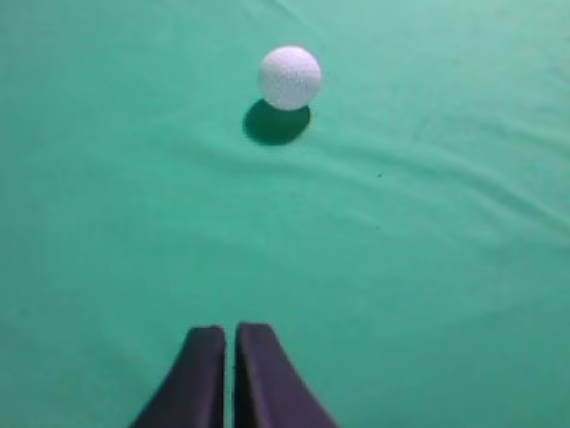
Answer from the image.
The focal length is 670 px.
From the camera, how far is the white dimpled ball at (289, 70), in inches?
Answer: about 15.9in
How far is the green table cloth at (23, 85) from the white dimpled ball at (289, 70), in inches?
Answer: about 7.3in
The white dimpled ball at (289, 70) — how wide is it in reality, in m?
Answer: about 0.038m
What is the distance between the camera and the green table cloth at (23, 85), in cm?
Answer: about 46.2cm
